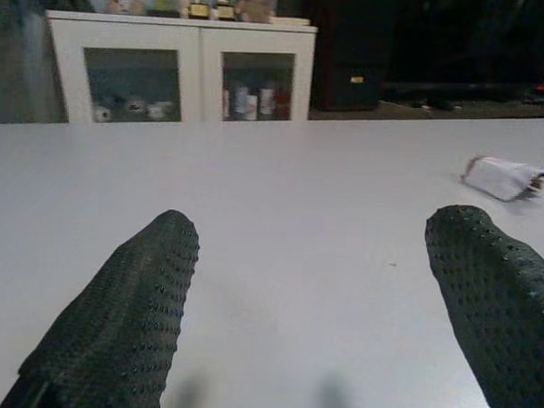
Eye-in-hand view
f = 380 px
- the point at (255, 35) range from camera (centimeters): 98.8
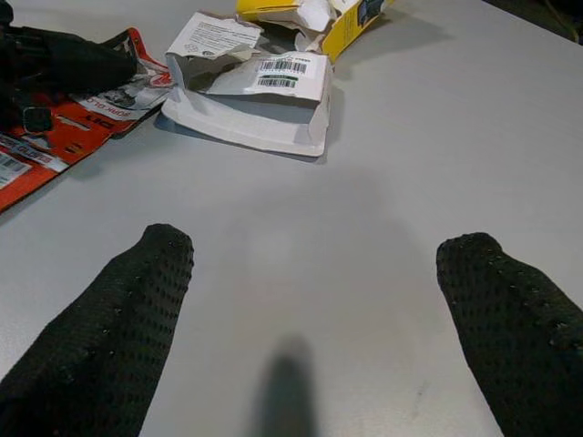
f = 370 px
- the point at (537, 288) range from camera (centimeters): 6.9
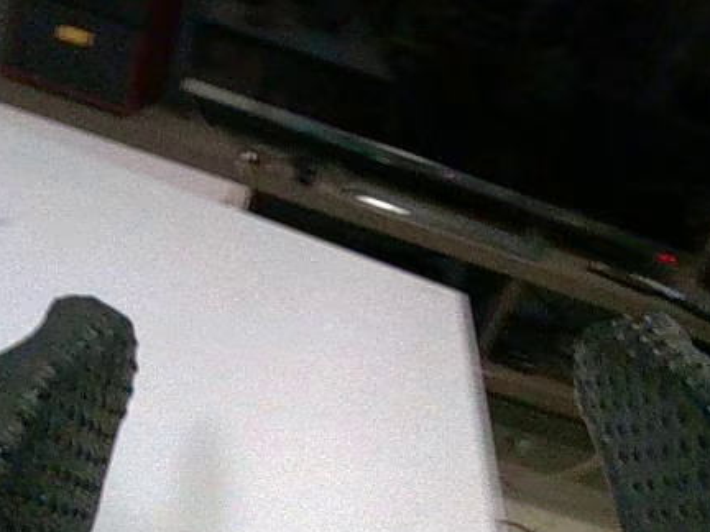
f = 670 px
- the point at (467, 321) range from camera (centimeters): 60.2
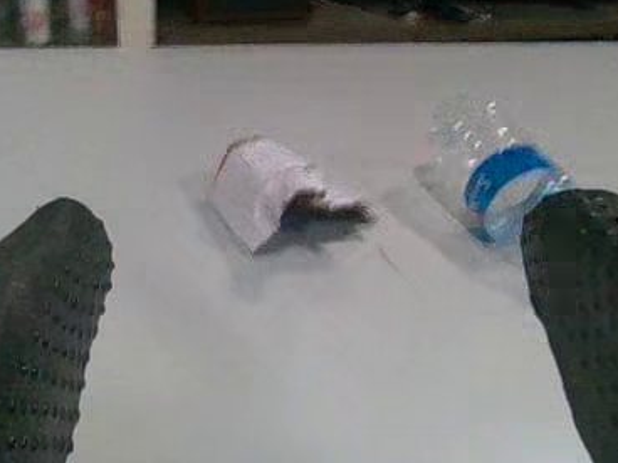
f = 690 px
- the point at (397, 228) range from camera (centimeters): 37.9
